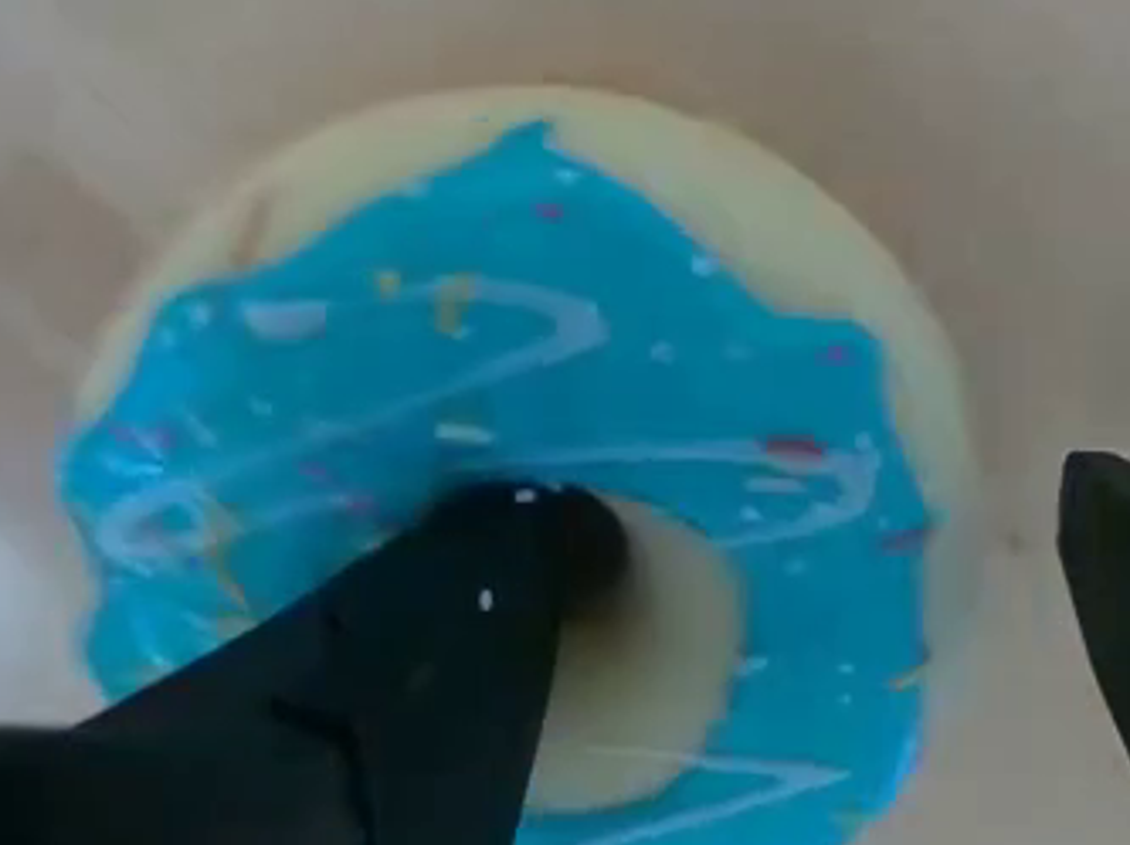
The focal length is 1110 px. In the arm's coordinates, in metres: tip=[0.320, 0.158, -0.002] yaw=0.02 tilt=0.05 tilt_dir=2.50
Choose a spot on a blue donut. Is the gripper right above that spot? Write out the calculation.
Blue donut: at (497, 334)
Where the gripper would land: (813, 494)
Gap right in the picture ≈ -0.027 m
Gap up in the picture ≈ 0.022 m
Picture right, in the arm's axes = (cos(yaw), sin(yaw)) = (cos(0.02), sin(0.02)) = (1.000, 0.020)
Picture up, in the arm's axes = (-sin(yaw), cos(yaw)) = (-0.020, 1.000)
Move = gap right × picture right + gap up × picture up = -0.027 × (1.000, 0.020) + 0.022 × (-0.020, 1.000) = (-0.027, 0.021) m
New position = tip + move = (0.320, 0.158) + (-0.027, 0.021) = (0.293, 0.179) m
Length of the move = √((-0.027)² + 0.021²) = 0.034 m
Lined up (within 0.02 m)? 0.034 ≥ 0.02, so no
